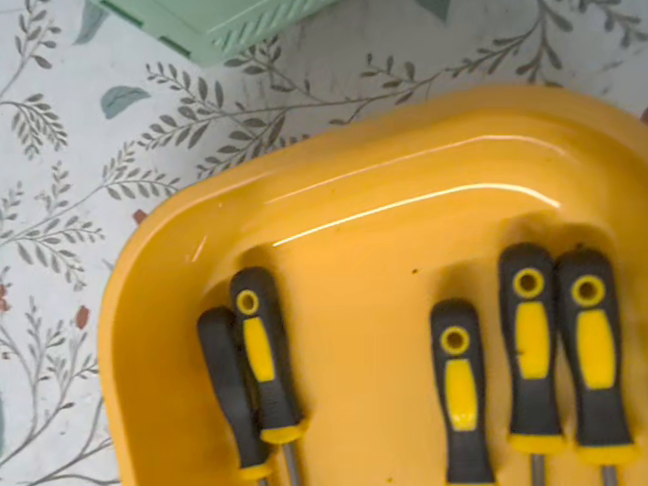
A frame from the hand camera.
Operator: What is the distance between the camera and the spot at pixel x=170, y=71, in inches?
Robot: It's roughly 9.9 inches from the lens.
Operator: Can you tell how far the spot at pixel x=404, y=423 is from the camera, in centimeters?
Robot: 22.8 centimeters, roughly.
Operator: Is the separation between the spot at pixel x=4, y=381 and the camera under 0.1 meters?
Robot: No
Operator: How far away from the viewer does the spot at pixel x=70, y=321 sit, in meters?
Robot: Maybe 0.264 meters.
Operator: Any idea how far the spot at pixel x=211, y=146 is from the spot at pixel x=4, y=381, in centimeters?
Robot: About 14.7 centimeters apart.
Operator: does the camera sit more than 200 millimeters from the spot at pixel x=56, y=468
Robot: Yes
